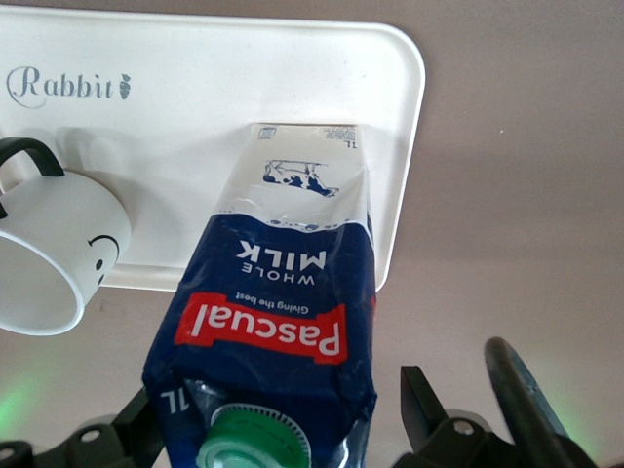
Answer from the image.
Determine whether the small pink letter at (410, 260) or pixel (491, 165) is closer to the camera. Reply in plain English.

No small pink letter in view, so I can't say.

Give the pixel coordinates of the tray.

(195, 117)

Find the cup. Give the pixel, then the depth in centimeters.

(50, 253), 23 centimeters

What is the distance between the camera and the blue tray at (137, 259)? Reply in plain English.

I can't see the blue tray here.

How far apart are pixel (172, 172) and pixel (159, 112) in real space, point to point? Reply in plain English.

The distance separating pixel (172, 172) and pixel (159, 112) is roughly 5 centimeters.

